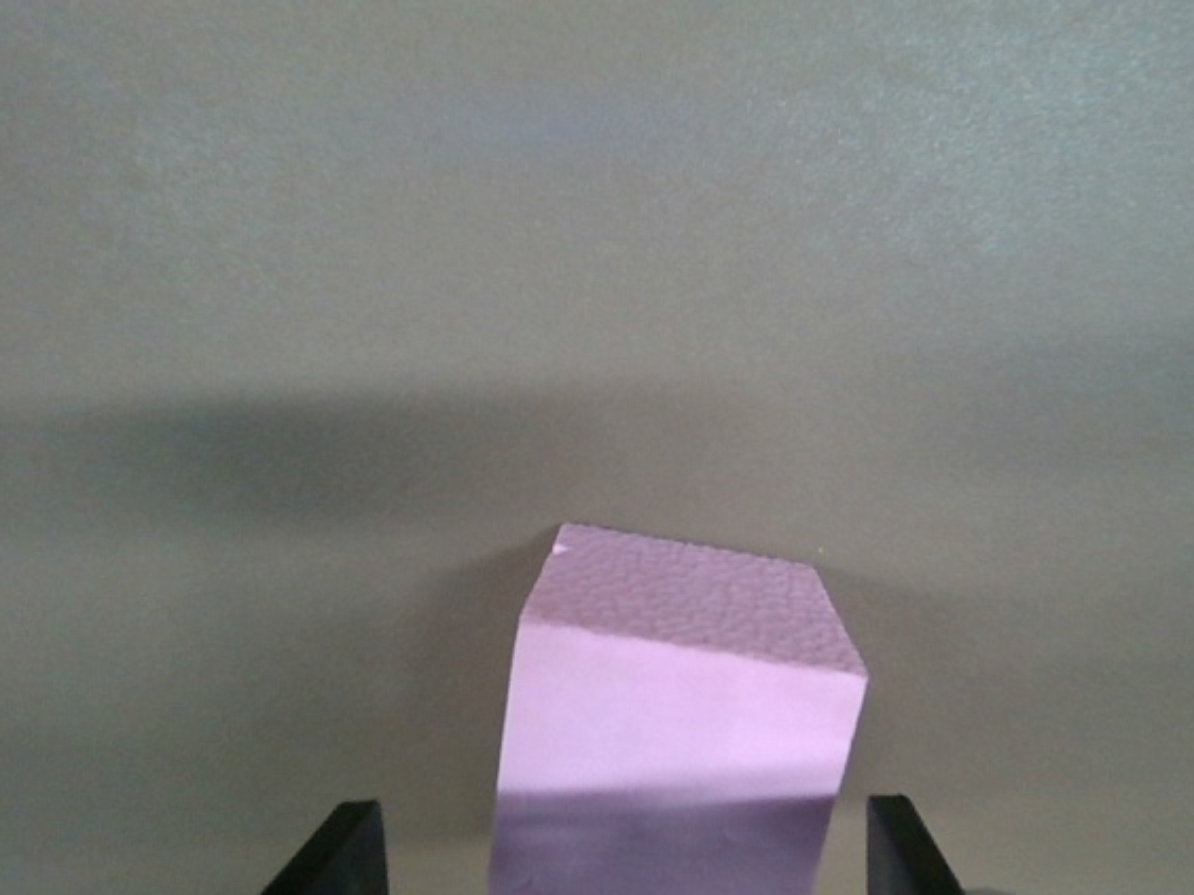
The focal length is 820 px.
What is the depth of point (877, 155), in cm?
16.5
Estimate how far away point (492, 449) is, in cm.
18.0
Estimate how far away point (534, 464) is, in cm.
18.1
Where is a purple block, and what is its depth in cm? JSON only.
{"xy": [689, 686], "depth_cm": 12.5}
